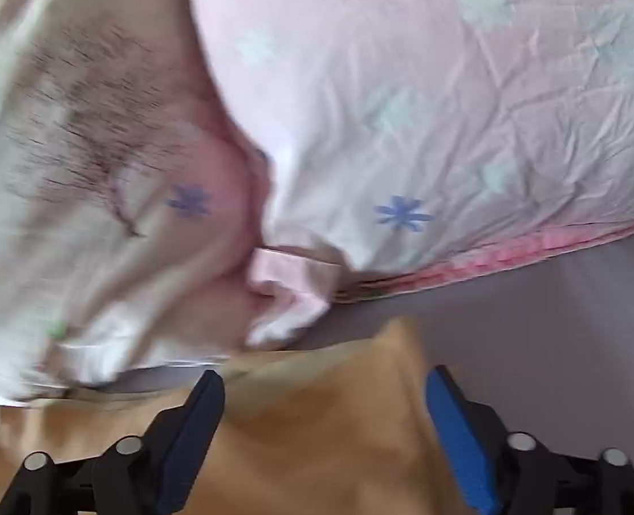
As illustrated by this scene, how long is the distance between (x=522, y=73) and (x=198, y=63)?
13.1 cm

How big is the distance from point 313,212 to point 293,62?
0.067 metres

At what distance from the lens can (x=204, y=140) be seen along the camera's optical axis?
5.85 inches

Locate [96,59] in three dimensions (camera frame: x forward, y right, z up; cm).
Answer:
(11.2, -9.5, 8.8)

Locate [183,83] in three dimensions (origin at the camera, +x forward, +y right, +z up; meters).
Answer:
(0.136, -0.060, 0.079)

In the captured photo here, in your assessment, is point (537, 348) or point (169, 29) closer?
point (169, 29)

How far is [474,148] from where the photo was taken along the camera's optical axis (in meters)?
0.106

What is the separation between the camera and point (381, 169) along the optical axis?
0.121 m

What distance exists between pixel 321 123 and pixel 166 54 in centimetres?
7.9

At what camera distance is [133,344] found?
0.524 ft

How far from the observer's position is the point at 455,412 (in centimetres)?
8.2

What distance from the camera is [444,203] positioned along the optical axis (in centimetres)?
12.2

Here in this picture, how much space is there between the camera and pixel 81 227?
0.140 m

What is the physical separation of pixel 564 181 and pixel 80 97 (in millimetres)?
197

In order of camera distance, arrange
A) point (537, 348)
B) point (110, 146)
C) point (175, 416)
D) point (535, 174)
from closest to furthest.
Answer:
point (175, 416), point (535, 174), point (110, 146), point (537, 348)

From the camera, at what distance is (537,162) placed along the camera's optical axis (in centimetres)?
10.3

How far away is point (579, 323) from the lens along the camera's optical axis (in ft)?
0.519

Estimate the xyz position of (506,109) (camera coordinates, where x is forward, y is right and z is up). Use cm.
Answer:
(9.4, 6.0, 4.8)

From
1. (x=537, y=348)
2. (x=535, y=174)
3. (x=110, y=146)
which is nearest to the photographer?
(x=535, y=174)

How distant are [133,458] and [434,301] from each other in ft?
0.526

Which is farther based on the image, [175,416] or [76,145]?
[76,145]

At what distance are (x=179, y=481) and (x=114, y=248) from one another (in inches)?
4.63
